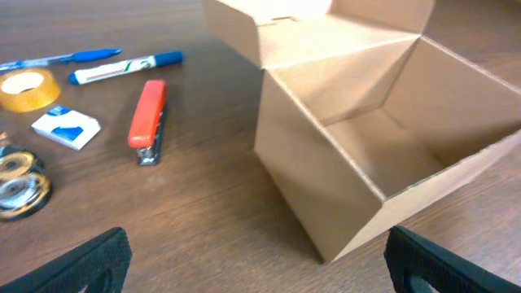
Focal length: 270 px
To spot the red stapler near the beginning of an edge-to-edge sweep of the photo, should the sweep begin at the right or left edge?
left
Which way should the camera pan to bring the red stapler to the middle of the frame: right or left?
left
